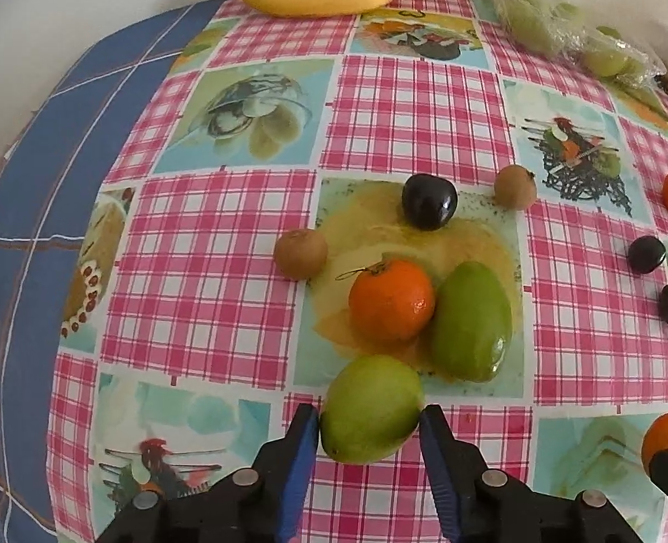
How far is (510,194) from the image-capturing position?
0.16 meters

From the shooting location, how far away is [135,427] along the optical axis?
0.492 feet

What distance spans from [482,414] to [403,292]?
2.84 inches

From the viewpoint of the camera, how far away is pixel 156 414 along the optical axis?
152 mm

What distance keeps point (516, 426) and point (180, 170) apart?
249 mm

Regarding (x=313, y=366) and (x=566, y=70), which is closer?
(x=313, y=366)

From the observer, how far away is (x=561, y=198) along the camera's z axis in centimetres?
17.9

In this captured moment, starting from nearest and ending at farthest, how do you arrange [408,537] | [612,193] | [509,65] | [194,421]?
[408,537] → [194,421] → [612,193] → [509,65]

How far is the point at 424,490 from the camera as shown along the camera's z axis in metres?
0.13

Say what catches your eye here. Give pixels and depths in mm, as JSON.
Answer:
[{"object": "orange", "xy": [392, 298], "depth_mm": 132}, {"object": "dark plum", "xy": [428, 202], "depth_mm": 160}, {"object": "checked tablecloth", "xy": [215, 242], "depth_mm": 186}, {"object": "green mango", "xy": [371, 409], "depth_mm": 102}]

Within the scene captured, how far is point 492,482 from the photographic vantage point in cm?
6.4

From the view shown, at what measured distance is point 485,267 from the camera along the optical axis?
0.471ft

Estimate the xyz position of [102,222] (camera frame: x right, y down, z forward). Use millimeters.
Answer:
(-166, -42, 203)

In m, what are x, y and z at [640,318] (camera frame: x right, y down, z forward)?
(0.188, 0.020, 0.147)

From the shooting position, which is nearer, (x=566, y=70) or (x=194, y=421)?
(x=194, y=421)

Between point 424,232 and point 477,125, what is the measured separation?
9.7 centimetres

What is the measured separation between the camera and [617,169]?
18.7 centimetres

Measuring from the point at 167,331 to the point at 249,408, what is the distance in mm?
63
